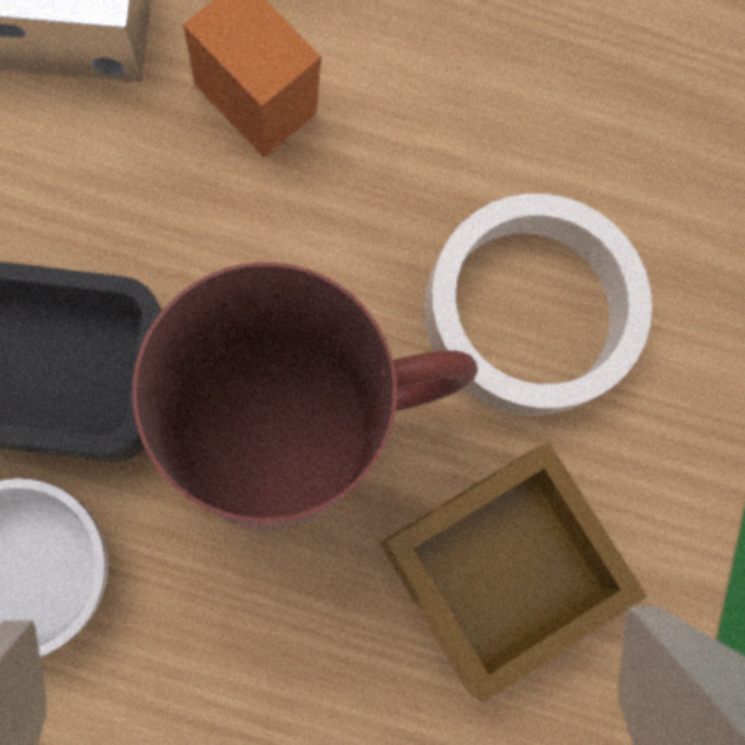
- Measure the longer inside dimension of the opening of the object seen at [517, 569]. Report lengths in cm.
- 6.4 cm
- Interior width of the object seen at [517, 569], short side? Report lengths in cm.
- 5.7 cm
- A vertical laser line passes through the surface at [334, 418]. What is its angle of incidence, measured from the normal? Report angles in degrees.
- 0 degrees
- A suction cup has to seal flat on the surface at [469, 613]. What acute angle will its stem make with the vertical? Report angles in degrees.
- 0 degrees
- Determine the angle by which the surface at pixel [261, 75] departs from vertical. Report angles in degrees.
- 90 degrees
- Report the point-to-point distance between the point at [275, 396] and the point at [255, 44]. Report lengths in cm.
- 14.9 cm
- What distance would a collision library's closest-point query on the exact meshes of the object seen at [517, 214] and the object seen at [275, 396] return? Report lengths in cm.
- 1.6 cm
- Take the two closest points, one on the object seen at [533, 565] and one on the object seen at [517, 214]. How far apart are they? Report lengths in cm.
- 1.6 cm
